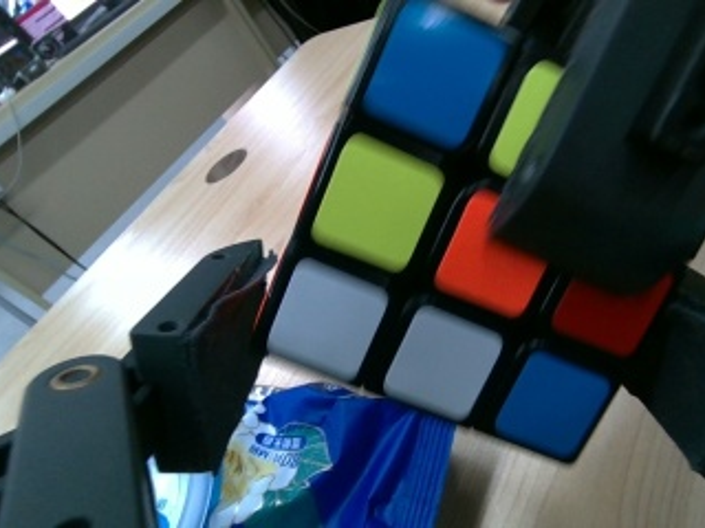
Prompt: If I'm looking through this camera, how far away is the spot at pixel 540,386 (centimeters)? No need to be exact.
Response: About 9 centimeters from the camera.

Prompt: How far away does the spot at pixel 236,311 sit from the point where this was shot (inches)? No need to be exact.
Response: It's about 3 inches away.

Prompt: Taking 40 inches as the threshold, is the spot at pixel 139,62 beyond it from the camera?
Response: yep

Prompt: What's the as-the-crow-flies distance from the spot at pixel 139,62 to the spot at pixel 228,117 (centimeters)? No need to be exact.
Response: The distance is about 33 centimeters.

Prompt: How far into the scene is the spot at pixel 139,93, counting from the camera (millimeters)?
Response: Close to 1547 millimeters.

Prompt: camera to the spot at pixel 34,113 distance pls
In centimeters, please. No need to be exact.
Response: The spot at pixel 34,113 sits about 136 centimeters away.

